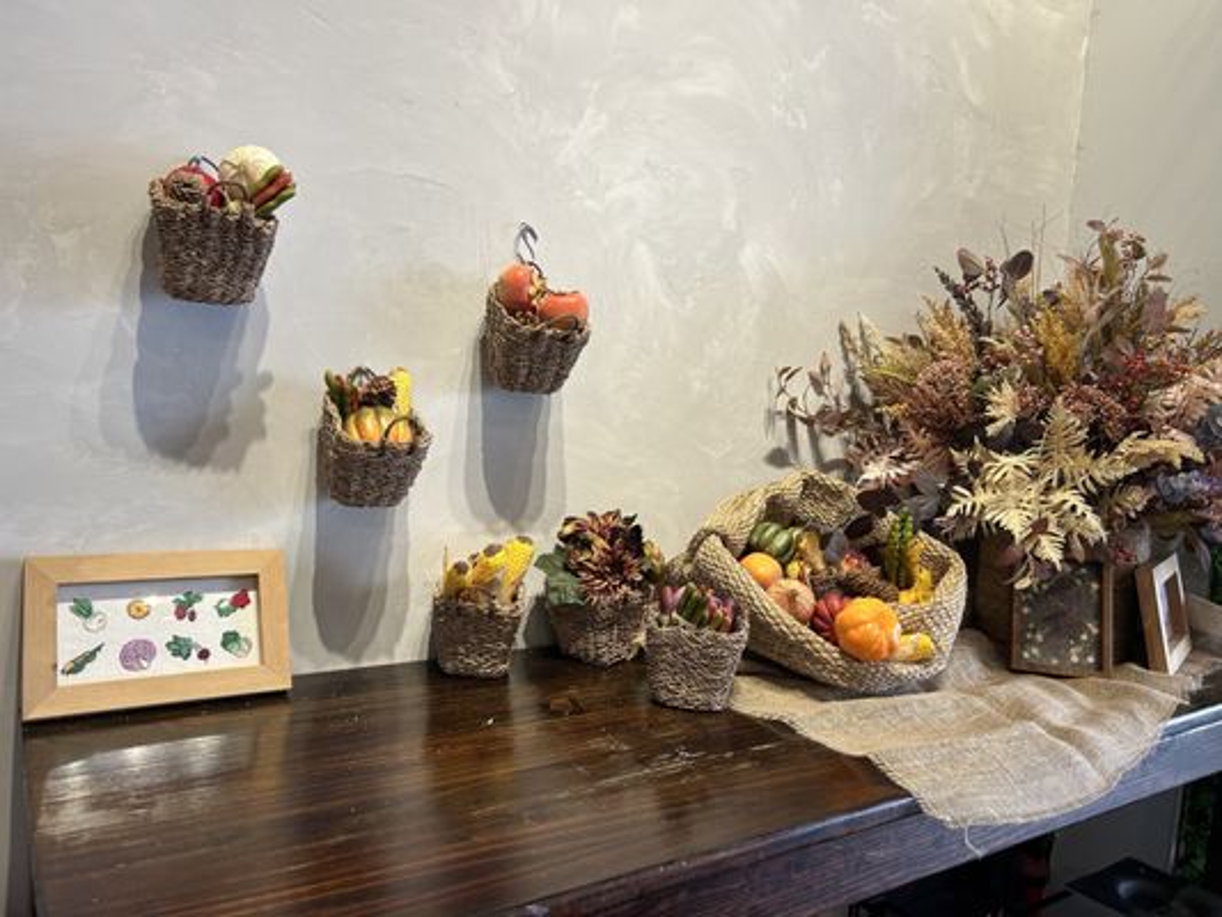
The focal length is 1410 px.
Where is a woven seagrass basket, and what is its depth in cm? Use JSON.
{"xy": [785, 629], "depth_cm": 155.9}
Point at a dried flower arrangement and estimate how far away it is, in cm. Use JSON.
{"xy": [599, 560], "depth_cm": 158.5}
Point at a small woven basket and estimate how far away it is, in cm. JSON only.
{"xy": [209, 248], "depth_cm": 136.8}
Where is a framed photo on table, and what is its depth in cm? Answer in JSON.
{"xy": [152, 629], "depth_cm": 142.8}
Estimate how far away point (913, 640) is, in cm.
155.0
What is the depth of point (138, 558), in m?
1.430
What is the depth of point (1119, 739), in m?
1.473
